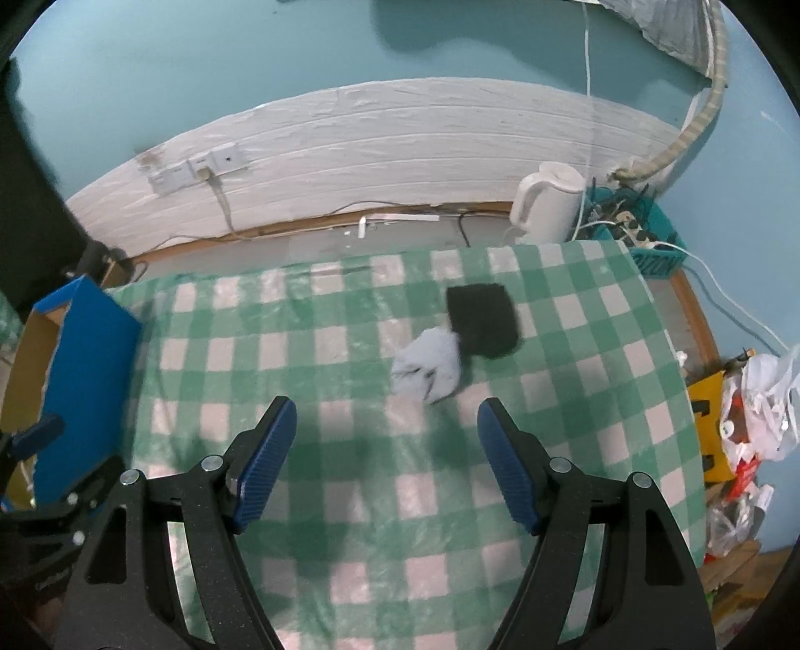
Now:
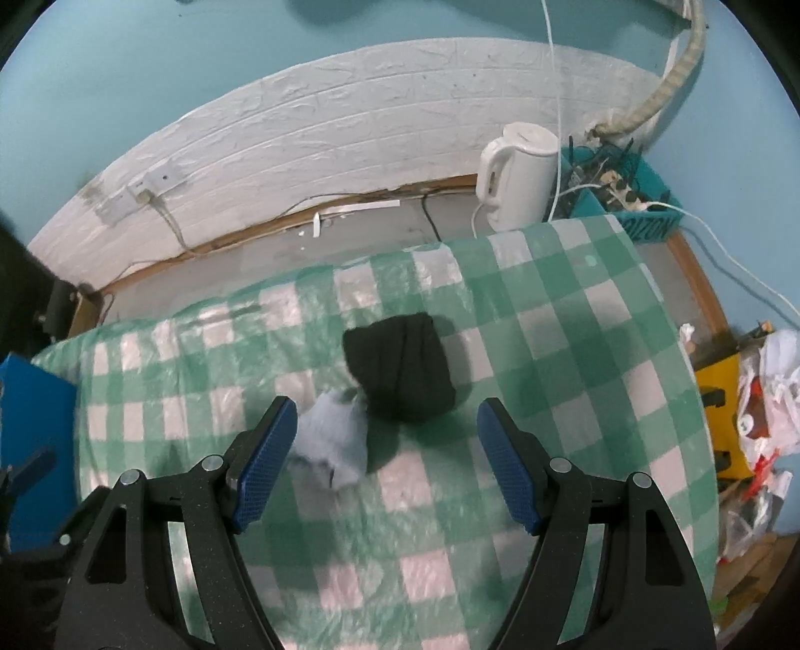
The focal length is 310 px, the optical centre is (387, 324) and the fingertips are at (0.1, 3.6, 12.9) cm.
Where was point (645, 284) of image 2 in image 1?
[642, 290]
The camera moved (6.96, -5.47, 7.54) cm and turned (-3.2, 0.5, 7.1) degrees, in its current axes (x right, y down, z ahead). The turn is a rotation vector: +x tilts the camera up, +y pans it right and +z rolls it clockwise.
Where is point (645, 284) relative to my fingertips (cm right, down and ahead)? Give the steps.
Same point in image 1: (642, 290)
Lens distortion: too large to triangulate
Depth ≈ 18.2 cm
Right of the camera ≈ 20.7 cm
Down from the camera ≈ -3.2 cm
From the fingertips = (right, down, depth) - fingertips = (20.7, -3.2, 18.2) - (0.1, 3.6, 12.9) = (20.6, -6.8, 5.3) cm
Between the fingers? no
